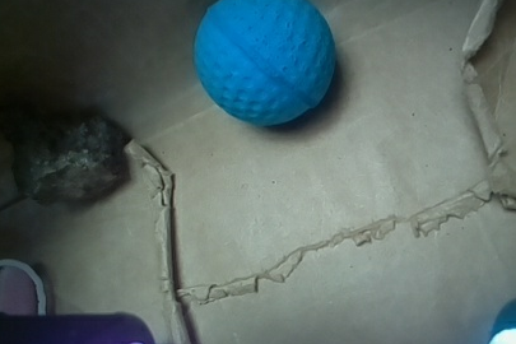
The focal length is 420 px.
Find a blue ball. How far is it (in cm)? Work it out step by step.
Location: (264, 42)
Endpoints: (205, 89), (324, 18)
Apparent size = √((324 - 205)² + (89 - 18)²) = 139 px
Real size ≈ 3.9 cm
Depth = focal length · real size / apparent size = 420 · 3.9 / 139 = 11.8 cm
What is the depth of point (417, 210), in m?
0.126
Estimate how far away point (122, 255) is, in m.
0.143
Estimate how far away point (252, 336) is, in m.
0.129
